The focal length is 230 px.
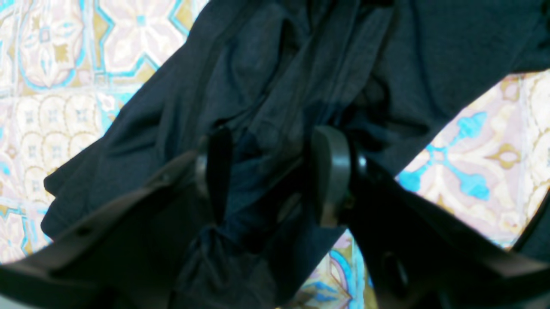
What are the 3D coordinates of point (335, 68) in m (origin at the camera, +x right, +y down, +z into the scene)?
(0.028, -0.044, 0.115)

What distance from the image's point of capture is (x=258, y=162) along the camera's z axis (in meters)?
0.124

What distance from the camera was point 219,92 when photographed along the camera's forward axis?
4.85 inches

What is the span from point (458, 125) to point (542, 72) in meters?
0.046

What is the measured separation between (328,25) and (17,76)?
0.239m

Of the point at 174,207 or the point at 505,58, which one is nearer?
the point at 174,207

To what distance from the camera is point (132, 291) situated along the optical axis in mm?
61

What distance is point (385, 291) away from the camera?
7.5 cm

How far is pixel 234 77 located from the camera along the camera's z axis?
0.124m

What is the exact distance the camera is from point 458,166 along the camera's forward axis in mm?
125

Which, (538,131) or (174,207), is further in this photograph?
(538,131)

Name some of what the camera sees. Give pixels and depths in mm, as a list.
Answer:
- t-shirt (275, 64): 120 mm
- table (472, 171): 123 mm

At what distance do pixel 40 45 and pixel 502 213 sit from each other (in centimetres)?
32.2

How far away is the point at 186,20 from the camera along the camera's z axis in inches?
5.70

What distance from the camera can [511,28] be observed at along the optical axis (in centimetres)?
10.9

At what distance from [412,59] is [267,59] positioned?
0.243 ft

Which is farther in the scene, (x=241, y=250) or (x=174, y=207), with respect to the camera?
(x=241, y=250)

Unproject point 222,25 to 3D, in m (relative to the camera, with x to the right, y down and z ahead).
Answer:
(-0.030, -0.070, 0.124)
